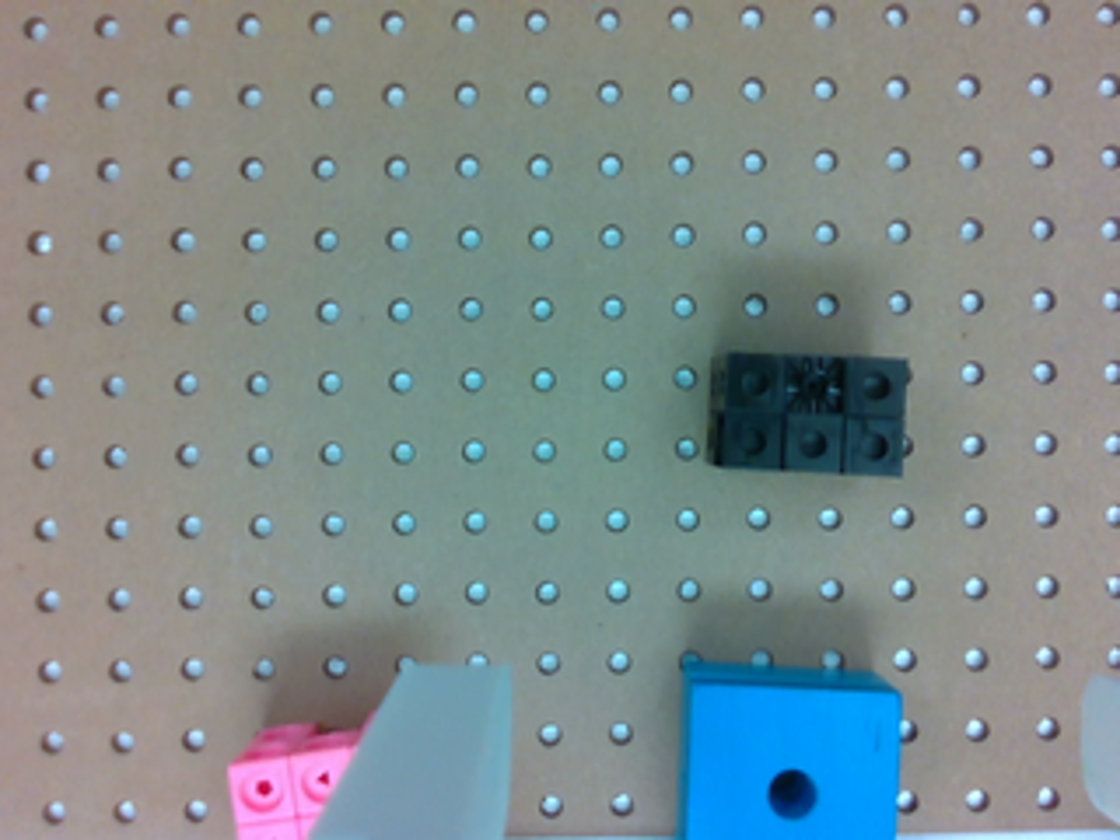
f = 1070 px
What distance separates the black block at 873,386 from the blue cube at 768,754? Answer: 12.5 centimetres
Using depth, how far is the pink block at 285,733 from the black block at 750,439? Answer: About 18.9 centimetres, straight-line.
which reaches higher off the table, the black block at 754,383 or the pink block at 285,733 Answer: It's the black block.
